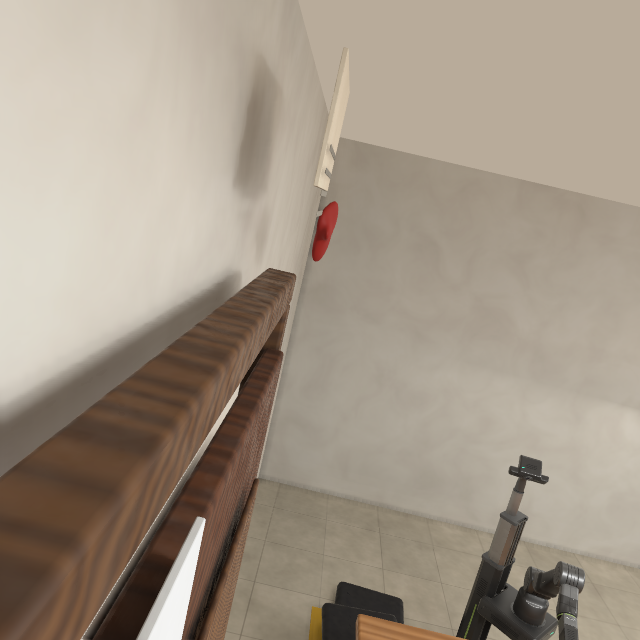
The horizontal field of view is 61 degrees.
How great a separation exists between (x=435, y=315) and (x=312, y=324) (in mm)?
1020

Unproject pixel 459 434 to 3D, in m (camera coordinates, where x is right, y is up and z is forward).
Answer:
(1.203, -0.987, 4.662)

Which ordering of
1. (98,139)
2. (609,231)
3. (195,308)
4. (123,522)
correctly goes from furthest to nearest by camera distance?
1. (609,231)
2. (195,308)
3. (98,139)
4. (123,522)

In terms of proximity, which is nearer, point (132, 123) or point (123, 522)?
point (123, 522)

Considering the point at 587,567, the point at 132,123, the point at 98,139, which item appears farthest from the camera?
the point at 587,567

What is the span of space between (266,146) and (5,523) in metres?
1.274

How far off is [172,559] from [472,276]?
13.434ft

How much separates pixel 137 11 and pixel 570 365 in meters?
4.586

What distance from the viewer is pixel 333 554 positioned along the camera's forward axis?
4.053 meters

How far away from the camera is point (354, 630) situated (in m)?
3.165

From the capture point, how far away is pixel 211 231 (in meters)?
1.059

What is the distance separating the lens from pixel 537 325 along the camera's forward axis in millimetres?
4423

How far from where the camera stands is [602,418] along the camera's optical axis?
4557 mm

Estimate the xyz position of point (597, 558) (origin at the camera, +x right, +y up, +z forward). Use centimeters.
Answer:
(248.1, -213.2, 483.3)

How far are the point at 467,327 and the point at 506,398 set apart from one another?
2.326 feet

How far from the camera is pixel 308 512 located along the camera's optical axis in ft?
14.798

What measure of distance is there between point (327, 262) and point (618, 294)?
2.347 metres

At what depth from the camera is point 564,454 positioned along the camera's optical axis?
464.5cm

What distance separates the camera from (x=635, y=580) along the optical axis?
15.206 ft

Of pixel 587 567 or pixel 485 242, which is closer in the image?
pixel 485 242

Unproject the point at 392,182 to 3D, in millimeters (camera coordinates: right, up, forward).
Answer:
(570, 1081, 4252)

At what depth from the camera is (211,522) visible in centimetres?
68.5

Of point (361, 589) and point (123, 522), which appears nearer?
point (123, 522)
